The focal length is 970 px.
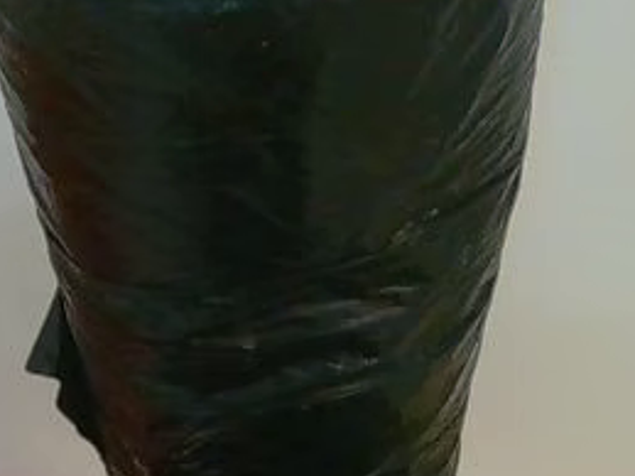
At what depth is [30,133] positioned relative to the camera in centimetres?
8.6

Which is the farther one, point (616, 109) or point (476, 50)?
point (616, 109)

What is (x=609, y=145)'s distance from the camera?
0.230 meters

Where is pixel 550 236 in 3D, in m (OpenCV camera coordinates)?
(0.058, 0.000, 0.246)

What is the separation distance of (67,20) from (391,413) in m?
0.054

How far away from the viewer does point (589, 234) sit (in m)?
0.245

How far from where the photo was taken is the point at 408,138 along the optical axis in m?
0.082

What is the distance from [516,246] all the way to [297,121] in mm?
179

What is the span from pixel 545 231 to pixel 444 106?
6.68 inches

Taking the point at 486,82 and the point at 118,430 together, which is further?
the point at 118,430

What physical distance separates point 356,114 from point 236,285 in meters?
0.020

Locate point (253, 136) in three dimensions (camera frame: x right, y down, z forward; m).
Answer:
(-0.005, -0.008, 0.077)

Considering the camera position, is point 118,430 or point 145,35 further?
point 118,430

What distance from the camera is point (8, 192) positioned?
24.9 cm

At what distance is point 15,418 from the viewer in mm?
298

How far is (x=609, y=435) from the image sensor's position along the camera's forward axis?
0.939 feet

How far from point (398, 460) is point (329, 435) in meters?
0.013

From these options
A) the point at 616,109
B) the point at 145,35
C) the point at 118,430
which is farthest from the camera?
the point at 616,109

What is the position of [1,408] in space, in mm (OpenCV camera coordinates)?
(-100, 54, 296)

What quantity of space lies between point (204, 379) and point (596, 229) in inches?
6.64

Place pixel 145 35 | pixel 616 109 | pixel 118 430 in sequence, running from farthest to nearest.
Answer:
pixel 616 109 > pixel 118 430 > pixel 145 35

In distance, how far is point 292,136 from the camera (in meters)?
0.078

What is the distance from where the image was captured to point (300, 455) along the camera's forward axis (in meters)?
0.104
